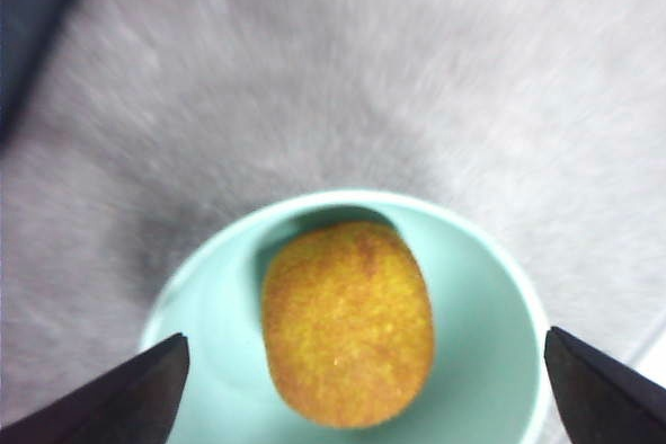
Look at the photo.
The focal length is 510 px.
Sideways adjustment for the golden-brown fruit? Left: 0.3 in.
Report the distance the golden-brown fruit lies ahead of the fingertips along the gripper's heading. 1.2 in.
